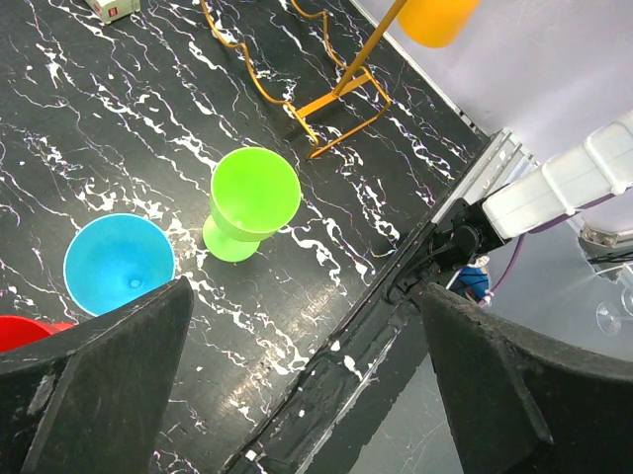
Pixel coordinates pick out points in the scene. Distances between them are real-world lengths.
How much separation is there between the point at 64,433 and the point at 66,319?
415mm

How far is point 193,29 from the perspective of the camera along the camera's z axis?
1.813 ft

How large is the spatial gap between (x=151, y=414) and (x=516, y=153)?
761mm

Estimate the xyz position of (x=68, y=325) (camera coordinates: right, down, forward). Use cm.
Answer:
(-26.2, 9.3, 41.7)

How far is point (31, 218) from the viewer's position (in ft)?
1.419

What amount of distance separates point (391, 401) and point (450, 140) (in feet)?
1.431

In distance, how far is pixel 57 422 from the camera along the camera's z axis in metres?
0.071

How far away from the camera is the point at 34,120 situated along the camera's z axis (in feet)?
1.498

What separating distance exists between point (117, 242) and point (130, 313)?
0.276 meters

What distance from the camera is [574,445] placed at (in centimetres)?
6.4

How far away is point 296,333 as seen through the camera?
0.502 m

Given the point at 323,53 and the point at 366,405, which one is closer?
the point at 366,405

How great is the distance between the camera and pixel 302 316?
1.670 feet

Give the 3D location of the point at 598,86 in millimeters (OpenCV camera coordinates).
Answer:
(425, -226, 563)

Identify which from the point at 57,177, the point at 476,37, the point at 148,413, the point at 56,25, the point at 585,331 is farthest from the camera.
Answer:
the point at 585,331

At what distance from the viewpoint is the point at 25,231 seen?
0.428 meters

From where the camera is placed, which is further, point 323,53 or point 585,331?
point 585,331

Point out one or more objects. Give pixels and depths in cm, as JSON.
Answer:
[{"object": "table", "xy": [308, 337], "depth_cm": 50.5}]
